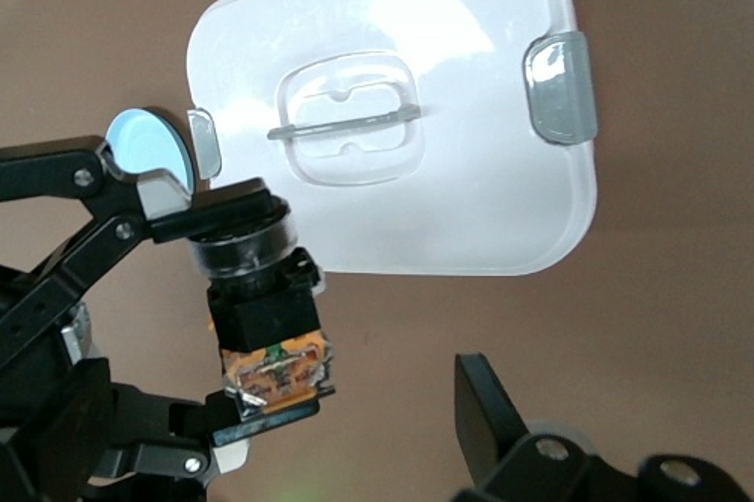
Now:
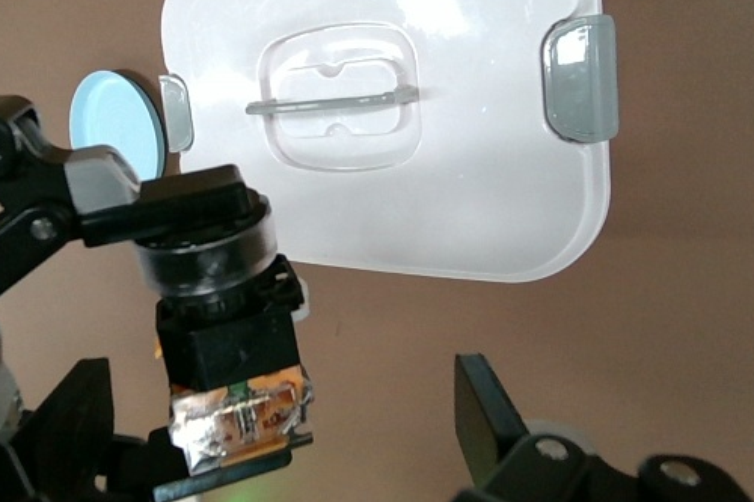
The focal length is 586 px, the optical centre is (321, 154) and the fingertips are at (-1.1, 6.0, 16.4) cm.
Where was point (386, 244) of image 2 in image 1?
[398, 248]
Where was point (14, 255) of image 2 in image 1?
[105, 251]
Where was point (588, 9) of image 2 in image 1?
[562, 27]
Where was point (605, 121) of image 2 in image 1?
[584, 124]
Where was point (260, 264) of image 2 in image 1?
[284, 251]
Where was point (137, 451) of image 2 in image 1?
[197, 410]
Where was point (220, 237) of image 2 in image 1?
[253, 231]
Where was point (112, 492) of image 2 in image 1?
[181, 437]
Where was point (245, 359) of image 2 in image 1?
[277, 325]
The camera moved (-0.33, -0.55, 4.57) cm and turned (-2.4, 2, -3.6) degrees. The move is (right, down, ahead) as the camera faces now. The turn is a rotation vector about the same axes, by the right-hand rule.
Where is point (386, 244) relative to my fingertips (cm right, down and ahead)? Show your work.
Match in image 1: (398, 248)
Lens distortion: small
With the camera's turn undone = (398, 248) rotated by (2.4, -2, 3.6) degrees = (372, 227)
Disparity in y = 227 - 244 = -17 px
Pixels from centre = 227 - 154 = 73 px
Depth = (focal length × move down - pixels from centre × move ahead) / disparity = (586 × (-0.55) - 73 × 4.57) / (-17) = (-322.3 - 333.61) / (-17) = -655.91 / (-17) = 38.6 cm
Right of the camera = (x - centre x) × depth / focal length = (386 - 321) × 38.6 / 586 = 4.3 cm
Down from the camera = (y - centre y) × depth / focal length = (244 - 154) × 38.6 / 586 = 5.9 cm
Offset = (right, down, depth) - fingertips = (4.3, 5.9, 38.6) - (-1.1, 6.0, 16.4) = (5.4, -0.1, 22.2) cm
Is that point where the fingertips would close? no
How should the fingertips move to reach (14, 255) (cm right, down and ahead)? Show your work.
Match in image 1: (105, 251)
Lens distortion: small
With the camera's turn undone = (105, 251) rotated by (2.4, -2, 3.6) degrees = (78, 213)
Disparity in x = 78 - 14 = 64 px
Pixels from centre = 78 - 321 = -243 px
Depth = (focal length × move right - pixels from centre × move ahead) / disparity = (586 × (-0.33) - (-243) × 4.57) / 64 = (-193.38 - (-1110.51)) / 64 = 917.13 / 64 = 14.3 cm
Right of the camera = (x - centre x) × depth / focal length = (14 - 321) × 14.3 / 586 = -7.5 cm
Down from the camera = (y - centre y) × depth / focal length = (255 - 154) × 14.3 / 586 = 2.5 cm
Offset = (right, down, depth) - fingertips = (-7.5, 2.5, 14.3) - (-1.1, 6.0, 16.4) = (-6.4, -3.5, -2.1) cm
Is that point where the fingertips would close? no
